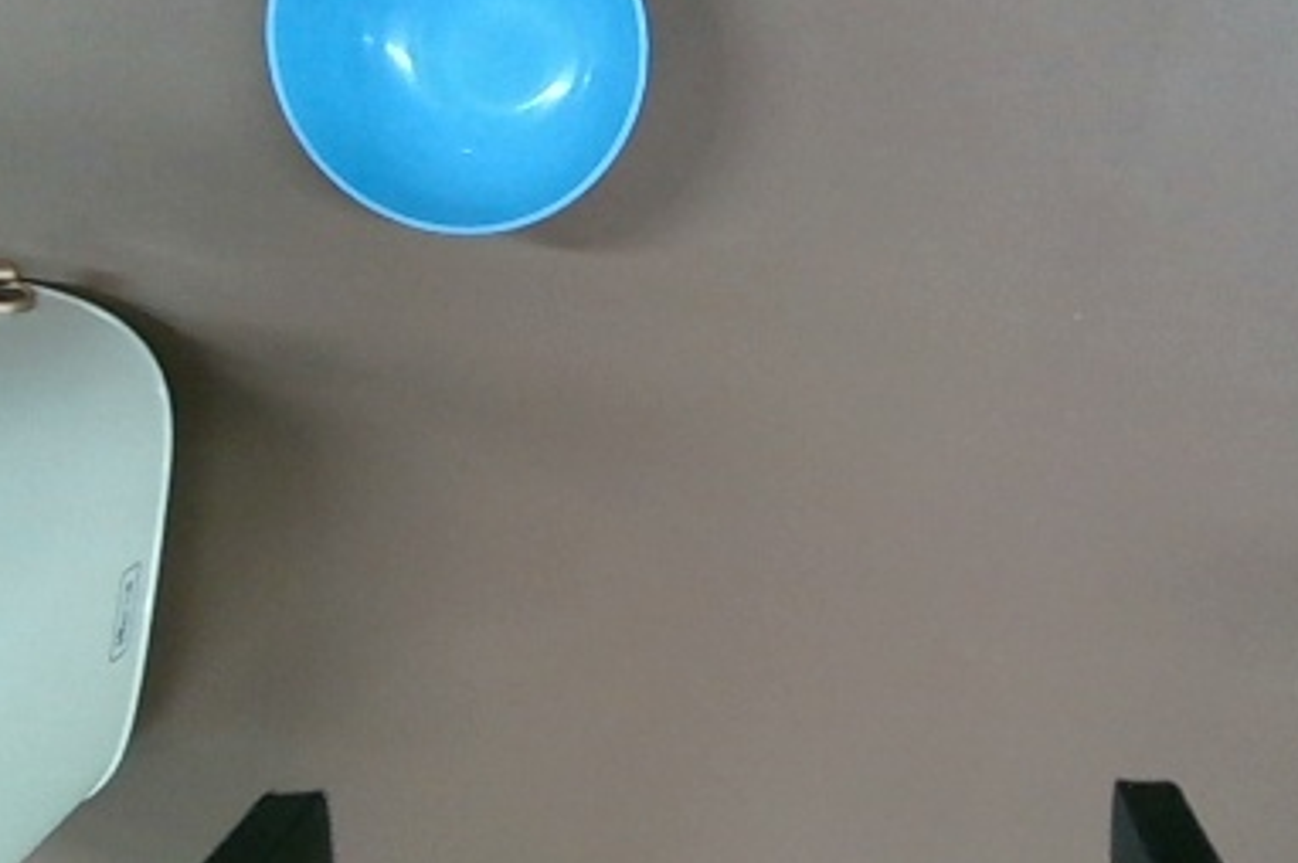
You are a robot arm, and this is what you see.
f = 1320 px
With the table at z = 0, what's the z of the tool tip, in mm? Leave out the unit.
381
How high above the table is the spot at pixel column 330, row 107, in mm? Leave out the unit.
37
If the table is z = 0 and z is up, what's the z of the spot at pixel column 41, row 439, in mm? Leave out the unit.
97
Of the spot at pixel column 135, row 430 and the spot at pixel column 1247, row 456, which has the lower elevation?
spot at pixel column 1247, row 456
